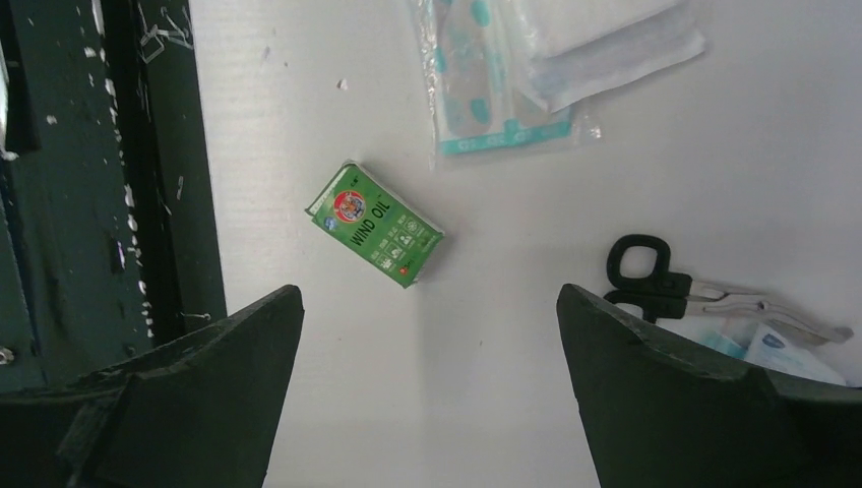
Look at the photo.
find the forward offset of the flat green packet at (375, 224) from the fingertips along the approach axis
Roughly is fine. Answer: 6 centimetres
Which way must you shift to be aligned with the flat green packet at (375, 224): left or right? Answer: left
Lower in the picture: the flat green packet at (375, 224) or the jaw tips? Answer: the jaw tips
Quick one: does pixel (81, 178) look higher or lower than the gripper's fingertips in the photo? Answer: higher
